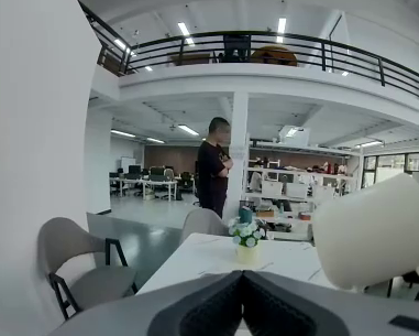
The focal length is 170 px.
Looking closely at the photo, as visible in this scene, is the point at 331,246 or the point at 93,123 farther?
the point at 93,123

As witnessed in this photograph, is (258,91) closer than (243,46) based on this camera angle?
Yes

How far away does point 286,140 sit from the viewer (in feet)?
8.423

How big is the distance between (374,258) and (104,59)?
431.1 centimetres

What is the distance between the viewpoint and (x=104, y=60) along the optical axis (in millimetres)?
2925

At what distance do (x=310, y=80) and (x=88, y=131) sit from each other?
4.863 m

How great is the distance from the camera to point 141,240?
8.471 ft

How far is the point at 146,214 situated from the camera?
405.6 cm

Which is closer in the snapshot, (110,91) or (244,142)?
(244,142)

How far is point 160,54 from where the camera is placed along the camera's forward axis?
3352 millimetres

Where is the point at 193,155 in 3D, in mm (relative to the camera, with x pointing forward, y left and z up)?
(5836, 575, 423)

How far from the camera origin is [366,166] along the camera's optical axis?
4.279 m

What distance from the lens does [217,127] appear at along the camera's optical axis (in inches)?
74.65

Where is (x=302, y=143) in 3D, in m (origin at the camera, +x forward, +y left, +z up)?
(2.387, -1.470, 0.420)

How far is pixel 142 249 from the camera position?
7.491 feet

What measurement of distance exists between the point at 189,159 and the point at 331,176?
4525 millimetres

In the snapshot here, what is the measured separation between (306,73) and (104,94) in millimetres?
3472
